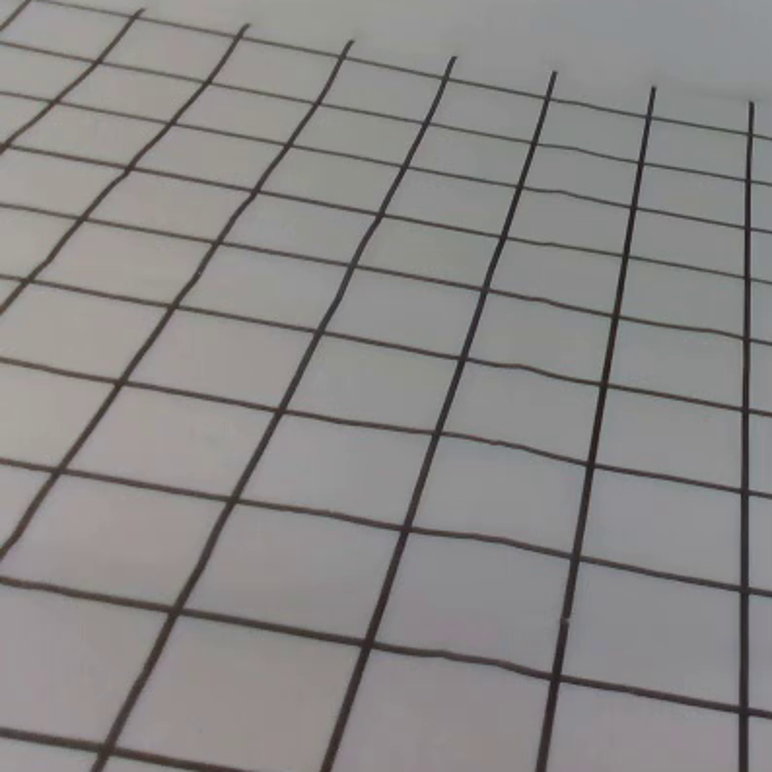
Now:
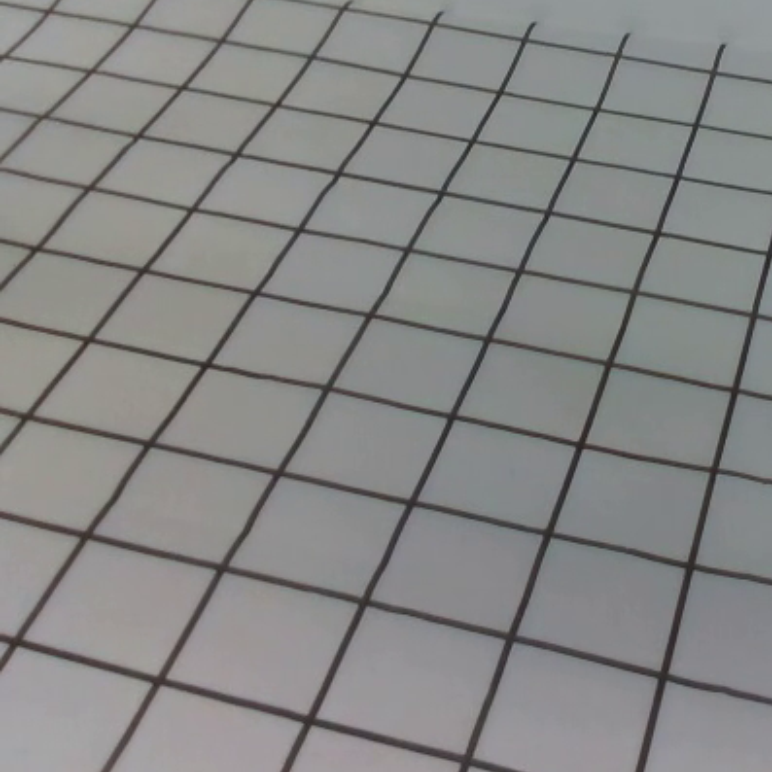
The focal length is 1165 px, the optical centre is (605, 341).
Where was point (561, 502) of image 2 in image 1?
[253, 464]
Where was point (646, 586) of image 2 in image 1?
[354, 551]
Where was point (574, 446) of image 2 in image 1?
[274, 411]
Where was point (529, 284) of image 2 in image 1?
[229, 255]
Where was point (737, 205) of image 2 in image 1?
[471, 193]
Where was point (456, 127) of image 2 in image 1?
[155, 111]
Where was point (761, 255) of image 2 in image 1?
[494, 238]
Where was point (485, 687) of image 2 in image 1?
[140, 665]
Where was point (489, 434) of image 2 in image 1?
[170, 399]
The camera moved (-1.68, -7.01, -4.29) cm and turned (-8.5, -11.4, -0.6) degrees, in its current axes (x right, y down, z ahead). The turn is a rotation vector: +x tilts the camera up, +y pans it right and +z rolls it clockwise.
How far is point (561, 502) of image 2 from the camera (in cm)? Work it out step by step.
Same point in image 1: (253, 464)
Lens distortion: small
Without the rotation = (253, 464) rotated by (8.5, 11.4, 0.6) degrees = (496, 286)
Shift in y = 286 − 502 = -216 px
Pixels from centre = 286 − 341 = -55 px
Depth = (focal length × move down − pixels from centre × move ahead) ÷ shift = (1165 × (-7.01) − (-55) × (-4.29)) ÷ (-216) = (-8166.65 − 235.95) ÷ (-216) = -8402.6 ÷ (-216) = 38.9 cm
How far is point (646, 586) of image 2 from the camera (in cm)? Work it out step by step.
Same point in image 1: (354, 551)
Lens distortion: small
Without the rotation = (354, 551) rotated by (8.5, 11.4, 0.6) degrees = (591, 371)
Shift in y = 371 − 586 = -215 px
Pixels from centre = 371 − 341 = 30 px
Depth = (focal length × move down − pixels from centre × move ahead) ÷ shift = (1165 × (-7.01) − 30 × (-4.29)) ÷ (-215) = (-8166.65 − (-128.7)) ÷ (-215) = -8037.95 ÷ (-215) = 37.4 cm
